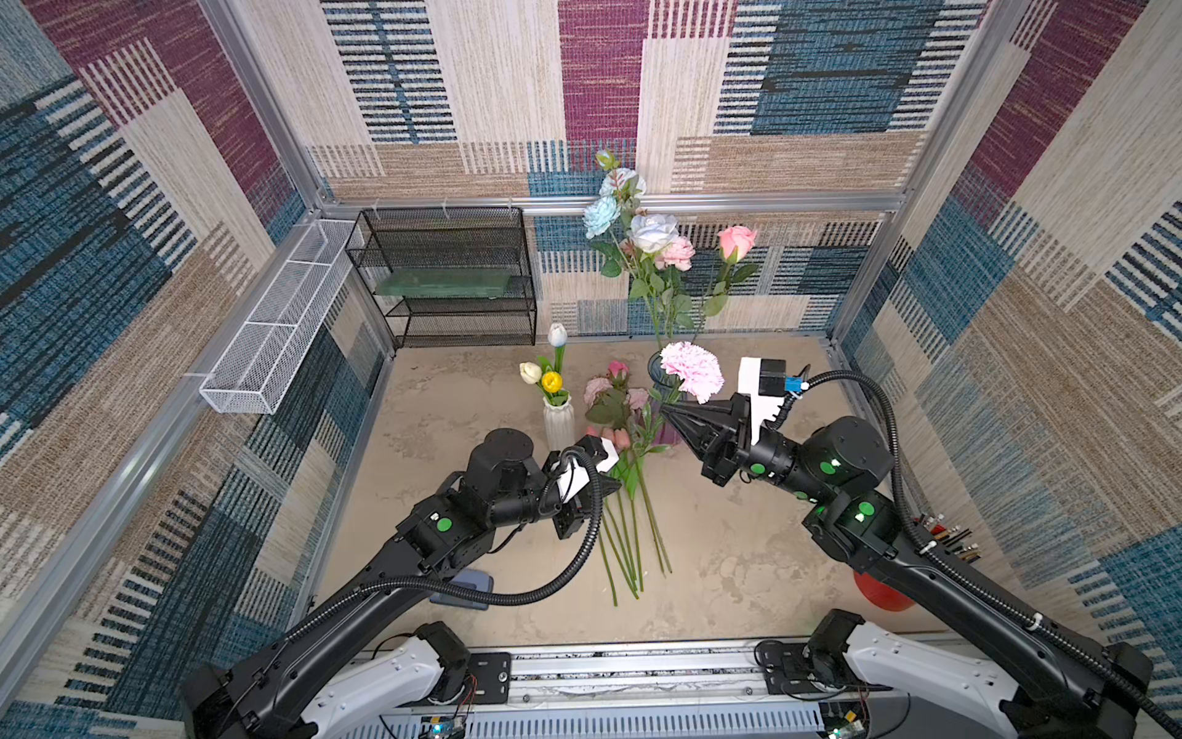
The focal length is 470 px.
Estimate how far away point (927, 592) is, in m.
0.47
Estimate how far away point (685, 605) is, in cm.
82.1
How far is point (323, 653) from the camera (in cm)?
42.1
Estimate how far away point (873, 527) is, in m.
0.49
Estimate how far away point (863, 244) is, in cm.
107.0
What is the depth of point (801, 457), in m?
0.50
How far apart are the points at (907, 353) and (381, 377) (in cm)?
125.7
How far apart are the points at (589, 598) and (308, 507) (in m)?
0.57
